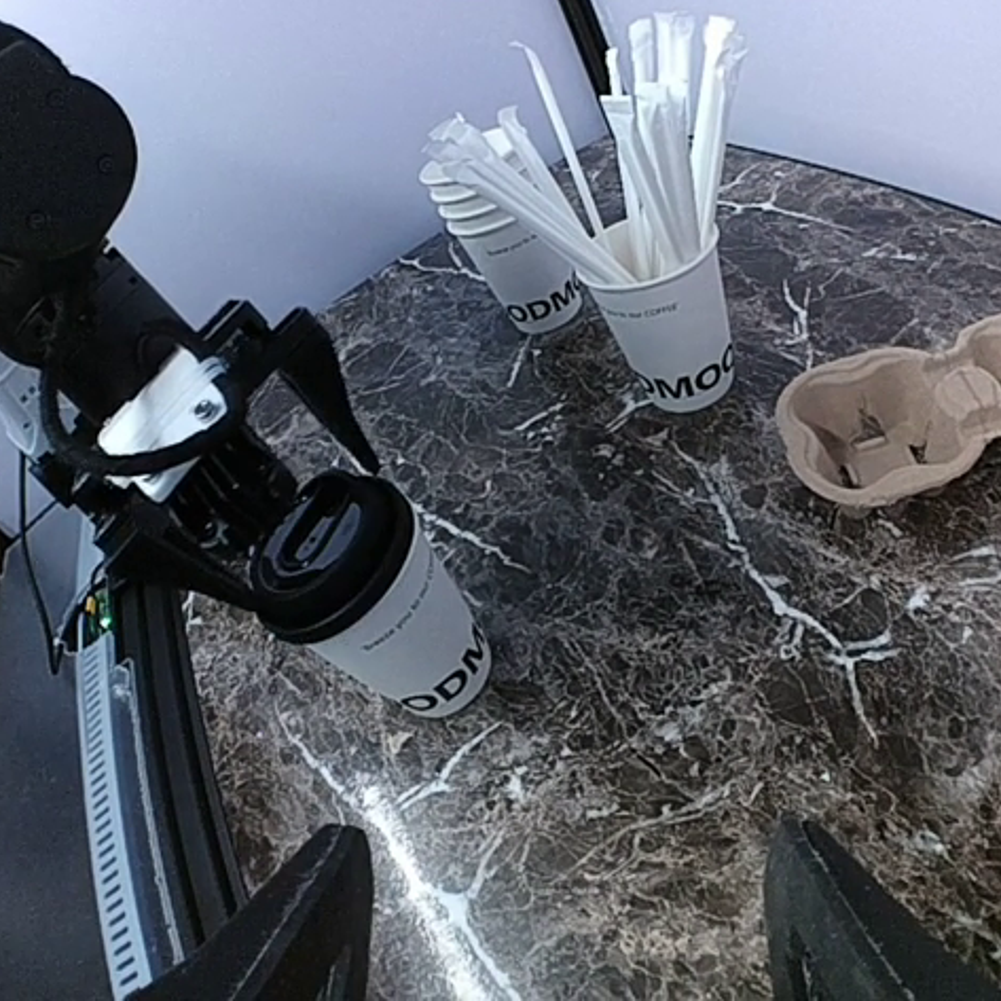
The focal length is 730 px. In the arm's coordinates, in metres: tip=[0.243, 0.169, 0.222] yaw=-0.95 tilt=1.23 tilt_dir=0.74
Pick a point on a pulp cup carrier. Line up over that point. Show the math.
Pulp cup carrier: pixel (968, 401)
Where the gripper would land: (740, 977)
Offset right in the picture ≈ 0.164 m
Offset up in the picture ≈ 0.241 m
Picture right, in the arm's axes = (cos(yaw), sin(yaw)) = (cos(-0.95), sin(-0.95)) = (0.582, -0.813)
Picture up, in the arm's axes = (-sin(yaw), cos(yaw)) = (0.813, 0.582)
Move = offset right × picture right + offset up × picture up = 0.164 × (0.582, -0.813) + 0.241 × (0.813, 0.582) = (0.291, 0.007) m
Target = tip + move = (0.243, 0.169) + (0.291, 0.007) = (0.534, 0.176) m
Distance to move = √(0.291² + 0.007²) = 0.291 m
Lined up before the move (within 0.02 m)? 0.291 ≥ 0.02, so no
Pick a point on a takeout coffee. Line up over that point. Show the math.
Takeout coffee: pixel (394, 623)
Where the gripper would land: (740, 977)
Offset right in the picture ≈ -0.128 m
Offset up in the picture ≈ 0.152 m
Picture right, in the arm's axes = (cos(yaw), sin(yaw)) = (cos(-0.95), sin(-0.95)) = (0.582, -0.813)
Picture up, in the arm's axes = (-sin(yaw), cos(yaw)) = (0.813, 0.582)
Move = offset right × picture right + offset up × picture up = -0.128 × (0.582, -0.813) + 0.152 × (0.813, 0.582) = (0.049, 0.193) m
Target = tip + move = (0.243, 0.169) + (0.049, 0.193) = (0.292, 0.362) m
Distance to move = √(0.049² + 0.193²) = 0.199 m
Lined up before the move (within 0.02 m)? 0.199 ≥ 0.02, so no
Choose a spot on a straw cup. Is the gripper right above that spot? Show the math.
Straw cup: pixel (671, 324)
Where the gripper would land: (740, 977)
Offset right in the picture ≈ 0.017 m (measured parallel to the ground, though from here the point appears left of the landing spot)
Offset up in the picture ≈ 0.327 m
Picture right, in the arm's axes = (cos(yaw), sin(yaw)) = (cos(-0.95), sin(-0.95)) = (0.582, -0.813)
Picture up, in the arm's axes = (-sin(yaw), cos(yaw)) = (0.813, 0.582)
Move = offset right × picture right + offset up × picture up = 0.017 × (0.582, -0.813) + 0.327 × (0.813, 0.582) = (0.276, 0.176) m
Target = tip + move = (0.243, 0.169) + (0.276, 0.176) = (0.519, 0.345) m
Distance to move = √(0.276² + 0.176²) = 0.327 m
Lined up (within 0.02 m)? 0.327 ≥ 0.02, so no
